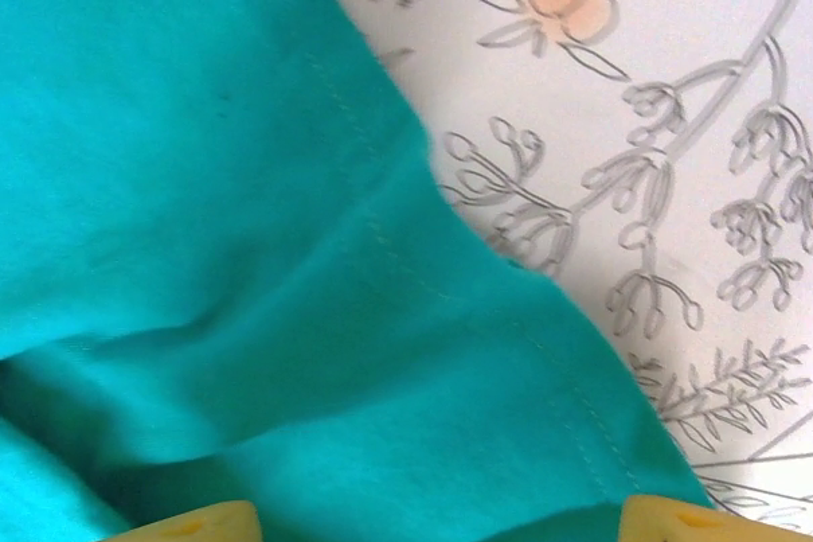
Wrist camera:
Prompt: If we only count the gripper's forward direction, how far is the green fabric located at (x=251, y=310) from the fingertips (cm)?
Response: 3.0

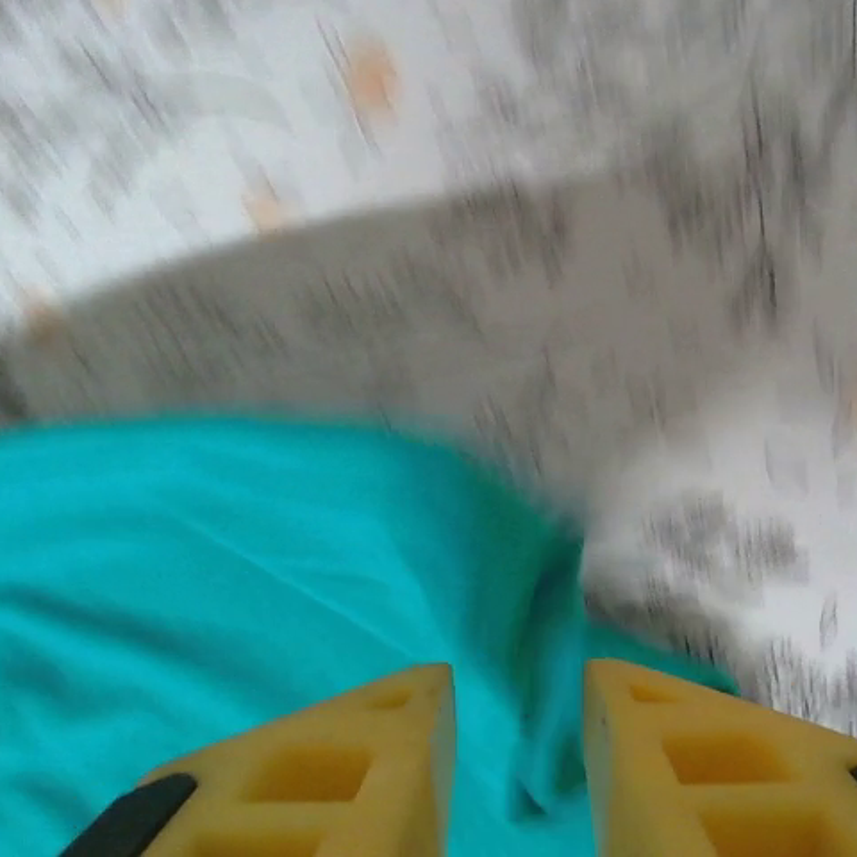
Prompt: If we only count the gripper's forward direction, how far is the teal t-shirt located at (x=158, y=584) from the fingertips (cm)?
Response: 7.8

